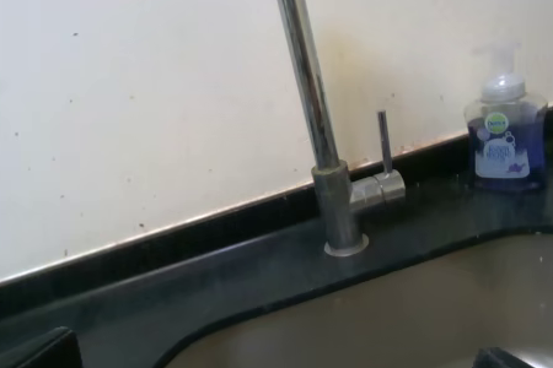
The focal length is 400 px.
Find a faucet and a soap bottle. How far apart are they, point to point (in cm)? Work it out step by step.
Faucet: at (312, 117), depth: about 36.8 cm
Soap bottle: at (510, 134), depth: about 40.9 cm
Gap in the image plane: about 20.7 cm
Depth gap = 40.9 - 36.8 = 4.1 cm
Total distance = sqrt(gap in the image plane^2 + depth gap^2) = sqrt(20.7^2 + 4.1^2) = 21.1 cm
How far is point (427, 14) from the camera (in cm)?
43.5
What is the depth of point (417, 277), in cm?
37.2
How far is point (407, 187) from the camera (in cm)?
48.9
